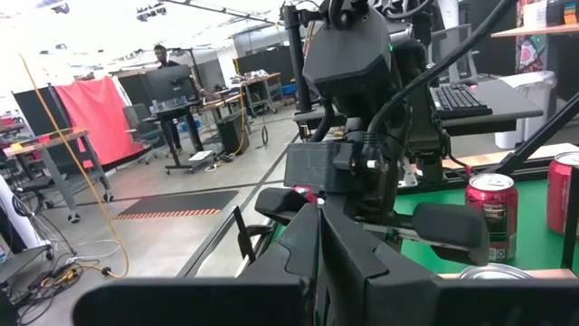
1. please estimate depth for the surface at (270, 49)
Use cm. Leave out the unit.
548.6
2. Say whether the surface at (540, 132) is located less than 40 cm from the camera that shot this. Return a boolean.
False
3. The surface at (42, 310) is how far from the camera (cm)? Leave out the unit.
205.7
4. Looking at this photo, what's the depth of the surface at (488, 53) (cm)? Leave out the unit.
359.8
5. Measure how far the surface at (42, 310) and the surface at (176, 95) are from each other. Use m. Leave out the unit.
2.776
